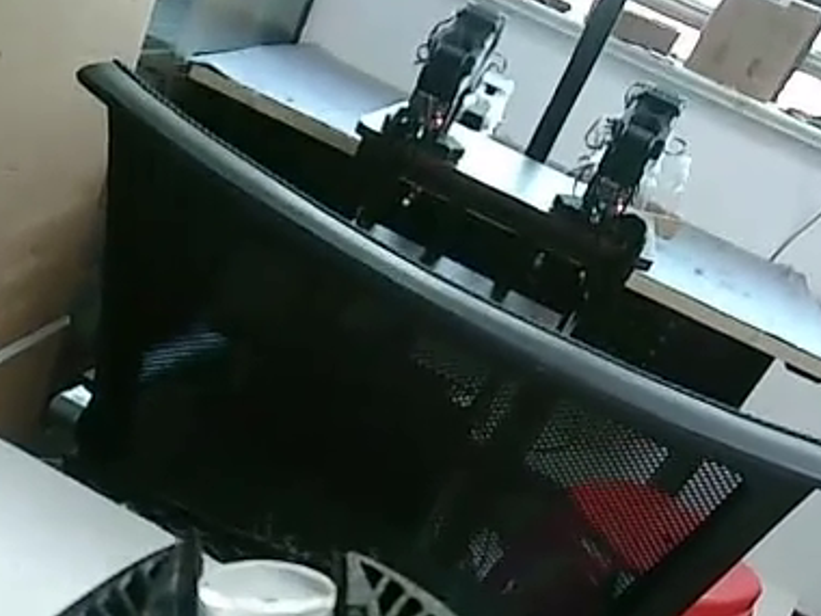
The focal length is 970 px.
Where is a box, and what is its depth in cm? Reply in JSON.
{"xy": [757, 37], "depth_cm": 192.9}
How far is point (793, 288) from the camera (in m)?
1.86
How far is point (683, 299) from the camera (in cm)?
157.7
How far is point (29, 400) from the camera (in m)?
1.65
